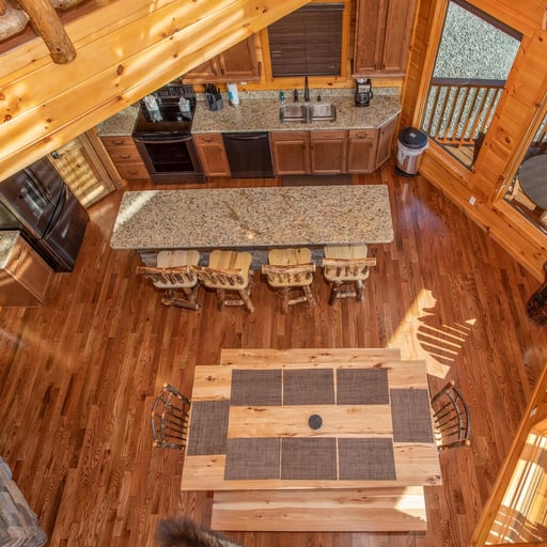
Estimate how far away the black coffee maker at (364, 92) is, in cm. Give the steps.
Opposite edges: (364, 78), (363, 107)
Physical span ≈ 36.5 cm
Span in pixels = √((364 − 363)² + (107 − 78)²) = 29 px
Focal length ≈ 410 px
Depth = focal length × physical span / span in pixels = 410 × 36.5 / 29 = 516.0 cm
